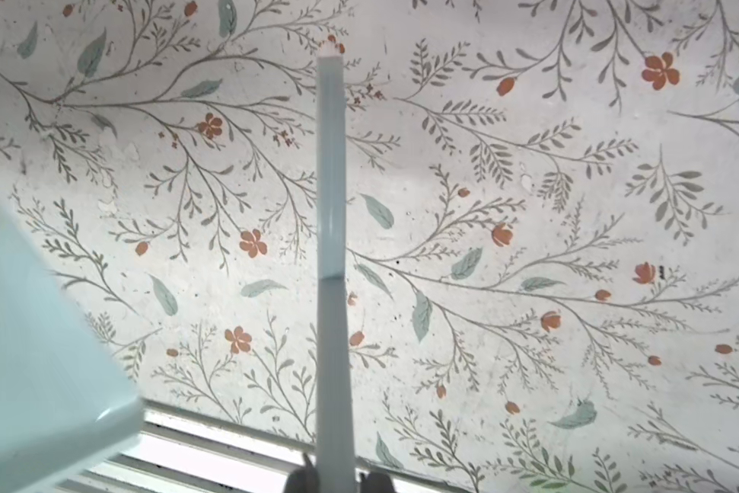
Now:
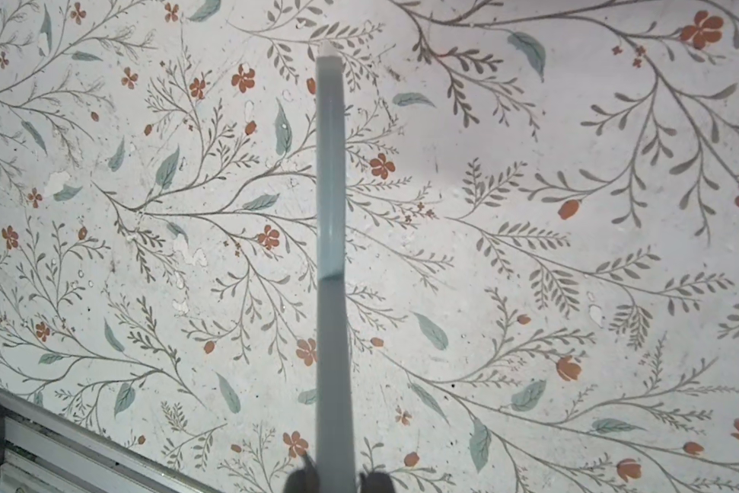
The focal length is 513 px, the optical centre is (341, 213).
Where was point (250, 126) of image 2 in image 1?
[189, 7]
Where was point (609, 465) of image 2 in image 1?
[535, 319]
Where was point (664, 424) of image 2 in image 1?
[580, 277]
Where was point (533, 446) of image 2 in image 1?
[469, 310]
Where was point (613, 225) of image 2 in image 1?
[543, 100]
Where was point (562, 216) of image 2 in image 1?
[500, 92]
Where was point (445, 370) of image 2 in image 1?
[390, 248]
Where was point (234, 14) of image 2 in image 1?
out of view
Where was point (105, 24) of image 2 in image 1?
out of view
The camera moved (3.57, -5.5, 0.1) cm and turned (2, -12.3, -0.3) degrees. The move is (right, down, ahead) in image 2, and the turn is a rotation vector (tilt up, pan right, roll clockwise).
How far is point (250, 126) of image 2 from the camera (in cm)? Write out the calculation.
Same point in image 1: (189, 7)
Lens distortion: small, but non-square pixels can throw off triangulation
Depth by eye ≈ 32.7 cm
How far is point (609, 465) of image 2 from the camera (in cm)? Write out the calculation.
Same point in image 1: (535, 319)
Lens distortion: small, but non-square pixels can throw off triangulation
Depth by eye ≈ 27.1 cm
